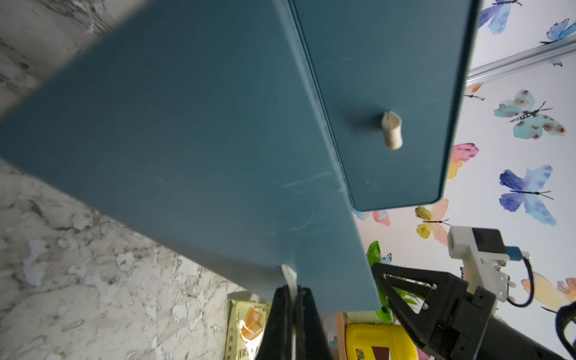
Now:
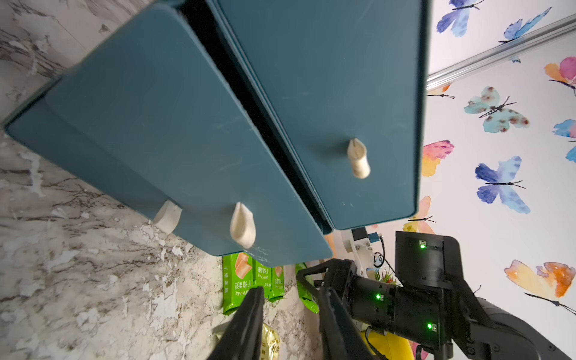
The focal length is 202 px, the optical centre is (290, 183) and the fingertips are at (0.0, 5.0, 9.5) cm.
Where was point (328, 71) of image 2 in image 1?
[372, 38]
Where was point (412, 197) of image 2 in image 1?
[438, 182]
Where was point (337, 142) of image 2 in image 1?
[370, 115]
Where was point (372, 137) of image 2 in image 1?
[407, 109]
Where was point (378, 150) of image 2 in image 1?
[412, 124]
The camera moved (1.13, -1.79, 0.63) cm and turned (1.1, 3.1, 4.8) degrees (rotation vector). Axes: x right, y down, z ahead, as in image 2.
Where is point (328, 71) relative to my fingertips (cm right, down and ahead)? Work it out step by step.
In image 1: (372, 38)
Lens distortion: small
With the camera's turn undone = (372, 38) rotated by (-1.1, -3.1, -4.8) degrees = (347, 41)
Parallax in y = 41 - 71 = -30 px
Pixels from centre = 41 - 183 = -142 px
Depth = (focal length · move down - pixels from centre · move ahead) / parallax = (202 · (-1.79) - (-142) · 0.63) / (-30) = (-361.58 - (-89.46)) / (-30) = -272.12 / (-30) = 9.1 cm
Right of the camera ≈ 1.7 cm
Down from the camera ≈ -4.7 cm
From the fingertips = (right, down, depth) - fingertips = (1.7, -4.7, 9.1) - (0.0, 5.0, 9.5) = (1.7, -9.7, -0.4) cm
Between the fingers? no
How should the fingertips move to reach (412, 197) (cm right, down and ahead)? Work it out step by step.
In image 1: (438, 182)
Lens distortion: small
With the camera's turn undone = (438, 182) rotated by (-1.1, -3.1, -4.8) degrees = (421, 174)
Parallax in y = 174 - 197 = -23 px
Pixels from centre = 174 - 183 = -9 px
Depth = (focal length · move down - pixels from centre · move ahead) / parallax = (202 · (-1.79) - (-9) · 0.63) / (-23) = (-361.58 - (-5.67)) / (-23) = -355.91 / (-23) = 15.5 cm
Right of the camera = (x - centre x) · depth / focal length = (412 - 290) · 15.5 / 202 = 9.4 cm
Down from the camera = (y - centre y) · depth / focal length = (197 - 183) · 15.5 / 202 = 1.1 cm
From the fingertips = (right, down, depth) - fingertips = (9.4, 1.1, 15.5) - (0.0, 5.0, 9.5) = (9.4, -3.9, 6.0) cm
Between the fingers? no
